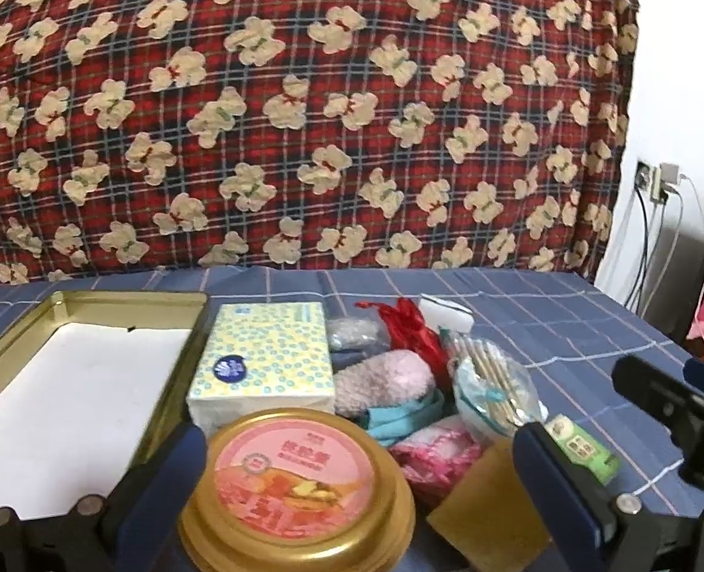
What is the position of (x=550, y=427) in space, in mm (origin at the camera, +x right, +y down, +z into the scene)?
(145, 100, 227)

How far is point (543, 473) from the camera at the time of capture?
0.263 ft

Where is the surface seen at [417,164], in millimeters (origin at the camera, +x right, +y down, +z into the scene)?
(100, -190, 550)

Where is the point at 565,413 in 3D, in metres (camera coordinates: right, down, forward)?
(0.195, 0.112, 0.281)

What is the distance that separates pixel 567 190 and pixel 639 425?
0.511 meters

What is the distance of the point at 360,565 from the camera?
0.121 m

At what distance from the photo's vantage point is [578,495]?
64mm

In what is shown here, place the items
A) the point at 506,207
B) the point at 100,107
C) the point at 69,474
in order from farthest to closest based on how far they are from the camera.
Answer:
the point at 506,207, the point at 100,107, the point at 69,474

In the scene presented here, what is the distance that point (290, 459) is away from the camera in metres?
0.163

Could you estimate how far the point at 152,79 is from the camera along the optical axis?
1.241 ft

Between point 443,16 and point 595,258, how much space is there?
57.0 cm

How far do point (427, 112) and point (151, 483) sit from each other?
1.844 ft

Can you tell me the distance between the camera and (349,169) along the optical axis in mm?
518

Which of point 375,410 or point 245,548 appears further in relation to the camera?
point 375,410

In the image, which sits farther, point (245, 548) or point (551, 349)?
point (551, 349)

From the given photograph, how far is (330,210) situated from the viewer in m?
0.542

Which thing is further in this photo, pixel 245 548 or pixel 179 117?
pixel 179 117

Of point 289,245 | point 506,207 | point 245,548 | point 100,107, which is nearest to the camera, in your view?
point 245,548

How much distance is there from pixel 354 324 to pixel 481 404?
0.619 feet

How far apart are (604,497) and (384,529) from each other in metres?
0.103

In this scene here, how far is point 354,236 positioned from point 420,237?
113 millimetres

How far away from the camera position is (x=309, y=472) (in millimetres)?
156

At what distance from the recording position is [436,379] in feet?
0.831
